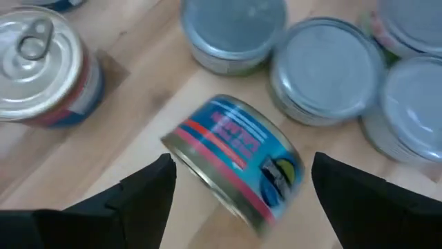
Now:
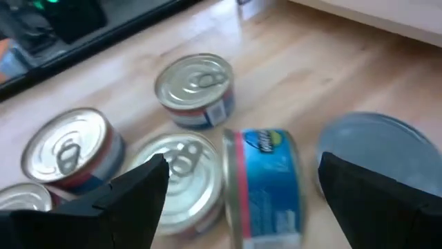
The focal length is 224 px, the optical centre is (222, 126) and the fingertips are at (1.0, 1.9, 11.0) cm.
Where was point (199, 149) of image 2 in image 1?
[48, 26]
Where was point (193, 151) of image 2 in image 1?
[42, 30]
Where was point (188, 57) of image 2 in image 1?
out of view
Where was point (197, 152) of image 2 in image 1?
[47, 30]
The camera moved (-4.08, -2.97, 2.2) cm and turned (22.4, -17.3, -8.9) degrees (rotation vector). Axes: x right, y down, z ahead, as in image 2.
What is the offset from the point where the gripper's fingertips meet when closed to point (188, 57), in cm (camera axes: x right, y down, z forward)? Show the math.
In image 1: out of view, so can't triangulate
Depth by eye ≈ 26.0 cm
Right of the camera = (x - centre x) · depth / focal length = (188 - 222) · 26.0 / 224 = -3.9 cm
Down from the camera = (y - centre y) · depth / focal length = (57 - 126) · 26.0 / 224 = -8.0 cm
Offset = (right, down, depth) - fingertips = (-3.9, -8.0, 26.0) - (1.0, 1.9, 11.0) = (-4.9, -9.9, 15.0) cm
Between the fingers? no
